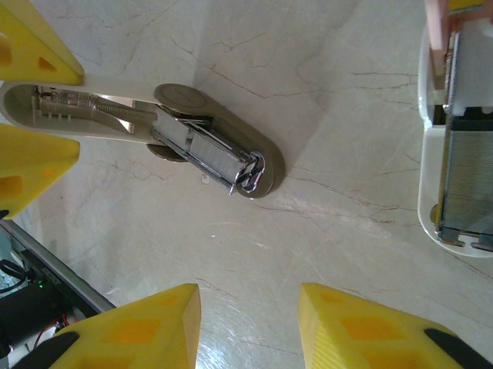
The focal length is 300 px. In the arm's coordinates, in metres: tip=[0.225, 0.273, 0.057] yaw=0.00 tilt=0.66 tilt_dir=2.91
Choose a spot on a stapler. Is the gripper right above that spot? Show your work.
Stapler: pixel (456, 59)
Going straight down, the gripper lands at: (314, 239)
Gap right in the image ≈ 0.041 m
Gap up in the image ≈ 0.068 m
Image right, in the arm's axes = (cos(yaw), sin(yaw)) = (cos(0.00), sin(0.00)) = (1.000, 0.000)
Image up, in the arm's axes = (-sin(yaw), cos(yaw)) = (0.000, 1.000)
Move = gap right * image right + gap up * image up = 0.041 * (1.000, 0.000) + 0.068 * (0.000, 1.000) = (0.041, 0.068) m
New position = tip + move = (0.225, 0.273) + (0.041, 0.068) = (0.266, 0.341) m
Length of the move = sqrt(0.041^2 + 0.068^2) = 0.079 m
Lined up (within 0.02 m)? 0.079 >= 0.02, so no
